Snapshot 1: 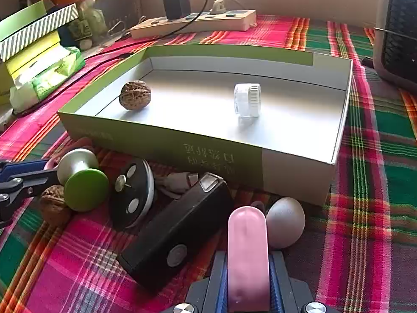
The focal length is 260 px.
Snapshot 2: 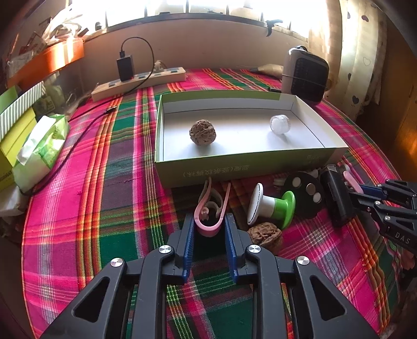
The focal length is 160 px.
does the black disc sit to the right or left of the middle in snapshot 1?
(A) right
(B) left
B
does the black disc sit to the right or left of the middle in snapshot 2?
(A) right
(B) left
A
